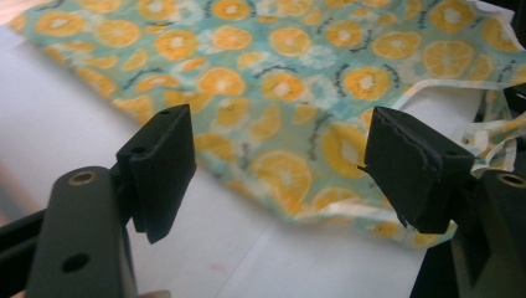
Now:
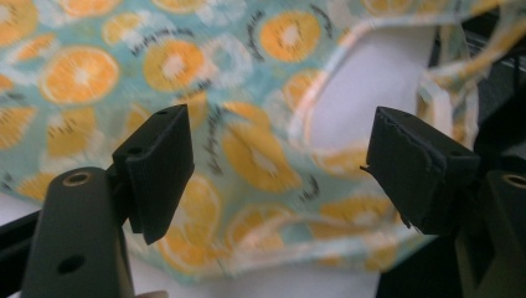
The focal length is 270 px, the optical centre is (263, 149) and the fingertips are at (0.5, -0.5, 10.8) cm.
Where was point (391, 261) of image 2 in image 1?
[434, 238]
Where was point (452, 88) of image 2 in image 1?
[492, 139]
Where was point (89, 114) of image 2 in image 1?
[243, 102]
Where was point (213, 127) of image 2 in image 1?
[319, 125]
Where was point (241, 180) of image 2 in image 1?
[328, 166]
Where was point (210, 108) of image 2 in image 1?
[319, 112]
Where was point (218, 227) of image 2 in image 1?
[308, 195]
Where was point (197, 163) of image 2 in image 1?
[300, 150]
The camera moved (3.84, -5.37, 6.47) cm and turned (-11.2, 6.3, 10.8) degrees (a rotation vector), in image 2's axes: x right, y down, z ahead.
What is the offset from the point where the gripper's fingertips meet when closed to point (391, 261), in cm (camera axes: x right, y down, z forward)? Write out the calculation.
Match in image 1: (434, 238)
Lens distortion: small
Corrected for the turn = (434, 238) rotated by (11.2, -6.3, -10.8) degrees = (398, 152)
Shift in y = 152 - 261 = -109 px
Pixels from centre = 152 - 149 = 3 px
Depth = (focal length * move down - pixels from centre * move ahead) / shift = (270 * (-5.37) - 3 * 6.47) / (-109) = (-1449.9 - 19.41) / (-109) = -1469.31 / (-109) = 13.5 cm
Right of the camera = (x - centre x) * depth / focal length = (391 - 263) * 13.5 / 270 = 6.4 cm
Down from the camera = (y - centre y) * depth / focal length = (261 - 149) * 13.5 / 270 = 5.6 cm
From the fingertips = (right, down, depth) - fingertips = (6.4, 5.6, 13.5) - (0.5, -0.5, 10.8) = (5.9, 6.1, 2.7) cm
Between the fingers? no
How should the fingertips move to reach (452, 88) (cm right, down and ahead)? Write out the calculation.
Match in image 1: (492, 139)
Lens distortion: small
Corrected for the turn = (492, 139) rotated by (11.2, -6.3, -10.8) degrees = (443, 49)
Shift in y = 49 - 88 = -39 px
Pixels from centre = 49 - 149 = -100 px
Depth = (focal length * move down - pixels from centre * move ahead) / shift = (270 * (-5.37) - (-100) * 6.47) / (-39) = (-1449.9 - (-647)) / (-39) = -802.9 / (-39) = 20.6 cm
Right of the camera ~ 14.6 cm
Down from the camera ~ -4.7 cm
From the fingertips = (right, down, depth) - fingertips = (14.6, -4.7, 20.6) - (0.5, -0.5, 10.8) = (14.1, -4.2, 9.8) cm
Between the fingers? no
